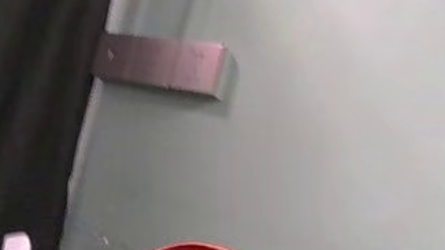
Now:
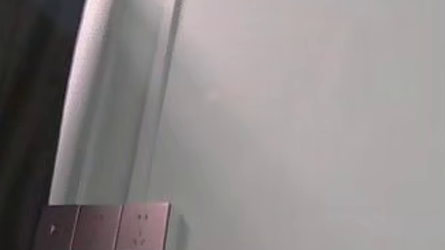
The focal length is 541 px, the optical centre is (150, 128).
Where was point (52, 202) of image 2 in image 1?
[111, 29]
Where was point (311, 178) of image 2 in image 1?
[366, 37]
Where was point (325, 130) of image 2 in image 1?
out of view
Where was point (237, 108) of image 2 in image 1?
out of view
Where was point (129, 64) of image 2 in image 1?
out of view
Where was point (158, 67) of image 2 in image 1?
out of view
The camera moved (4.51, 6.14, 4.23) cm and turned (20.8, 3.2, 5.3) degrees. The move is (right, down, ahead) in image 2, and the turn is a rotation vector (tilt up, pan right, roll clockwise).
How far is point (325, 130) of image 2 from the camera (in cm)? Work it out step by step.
Match in image 1: out of view, so can't triangulate
Estimated depth ≈ 79.1 cm
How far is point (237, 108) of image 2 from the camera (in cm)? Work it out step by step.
Match in image 1: out of view, so can't triangulate
Estimated depth ≈ 88.3 cm
